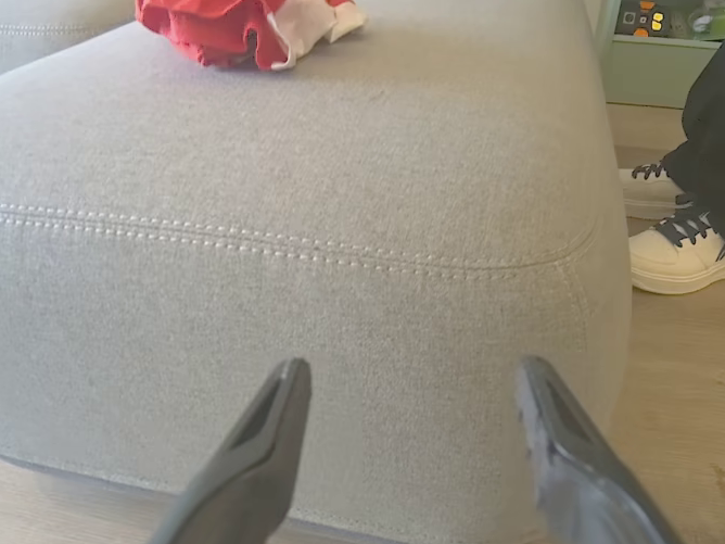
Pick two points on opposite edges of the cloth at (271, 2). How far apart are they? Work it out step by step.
True span ≈ 16.5 cm
Edge pixels: (136, 2), (352, 2)
Apparent span = 352 - 136 = 216 px
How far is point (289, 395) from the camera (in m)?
0.091
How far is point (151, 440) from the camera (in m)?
0.367
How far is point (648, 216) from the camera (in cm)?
97.1
